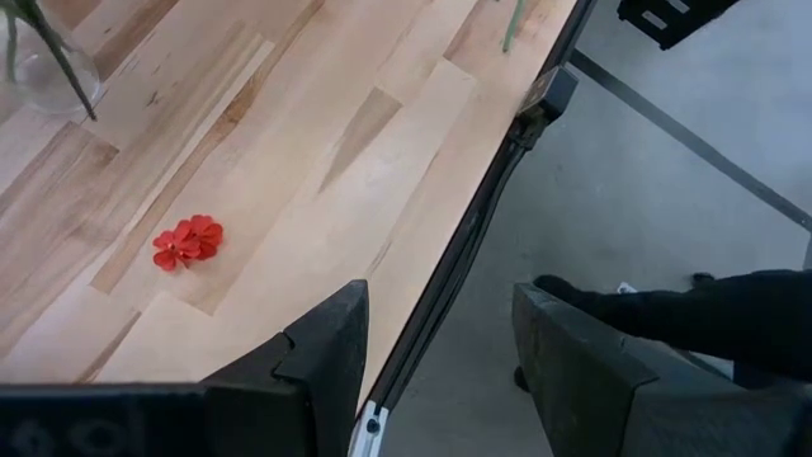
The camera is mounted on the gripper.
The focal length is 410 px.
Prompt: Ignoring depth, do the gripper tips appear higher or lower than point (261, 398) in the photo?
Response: The gripper tips are higher in the photo.

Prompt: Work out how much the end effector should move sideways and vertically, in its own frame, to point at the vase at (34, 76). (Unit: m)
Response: To center the vase at (34, 76) on the tool axis, the gripper moves 0.304 meters to the left and 0.061 meters up.

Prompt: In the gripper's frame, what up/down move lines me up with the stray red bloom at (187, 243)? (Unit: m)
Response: The up/down offset of the stray red bloom at (187, 243) from the tool axis, in gripper coordinates, is 0.061 meters down.

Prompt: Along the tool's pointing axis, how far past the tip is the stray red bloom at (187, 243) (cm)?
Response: It's 19.8 centimeters.

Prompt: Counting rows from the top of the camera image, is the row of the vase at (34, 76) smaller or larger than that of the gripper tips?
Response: The row number is smaller for the vase at (34, 76).

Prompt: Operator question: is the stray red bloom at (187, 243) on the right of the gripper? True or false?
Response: false

